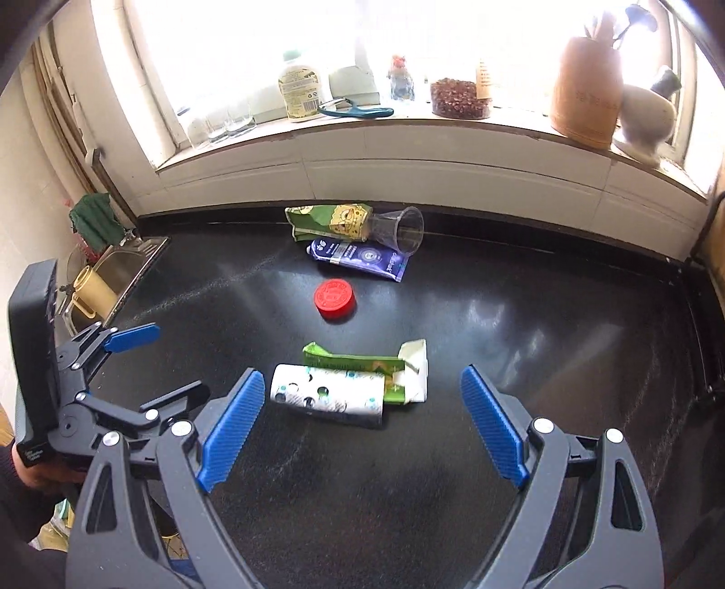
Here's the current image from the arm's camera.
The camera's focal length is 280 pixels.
the point at <571, 237> distance from lens ... 30.7 centimeters.
the point at <473, 477> distance from lens ... 20.3 centimeters.
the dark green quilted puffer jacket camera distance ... Not found.
